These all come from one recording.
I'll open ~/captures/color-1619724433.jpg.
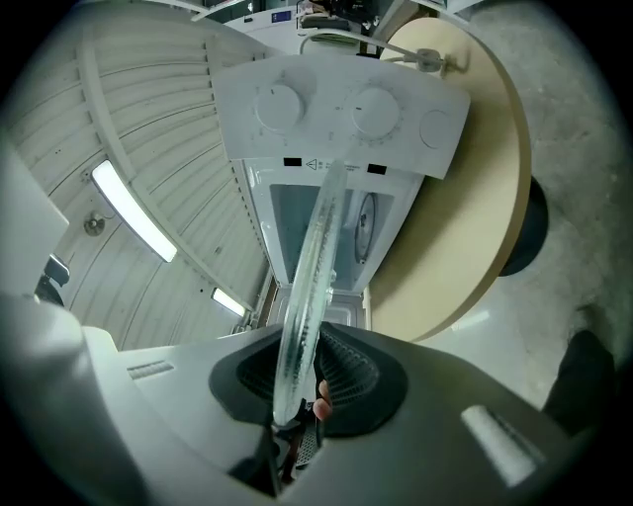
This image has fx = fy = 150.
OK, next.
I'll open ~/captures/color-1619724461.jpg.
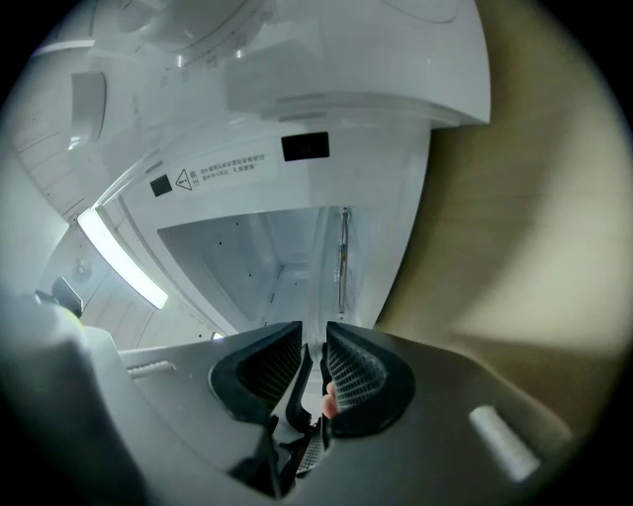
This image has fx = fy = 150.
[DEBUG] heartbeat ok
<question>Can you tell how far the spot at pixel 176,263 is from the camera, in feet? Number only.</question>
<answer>0.4</answer>
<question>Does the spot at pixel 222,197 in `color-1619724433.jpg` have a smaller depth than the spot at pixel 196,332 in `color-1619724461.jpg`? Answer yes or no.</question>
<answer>no</answer>
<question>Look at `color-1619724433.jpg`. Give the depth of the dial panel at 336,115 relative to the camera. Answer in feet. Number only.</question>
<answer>0.4</answer>
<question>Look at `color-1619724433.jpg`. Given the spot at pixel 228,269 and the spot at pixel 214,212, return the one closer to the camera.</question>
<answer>spot at pixel 214,212</answer>
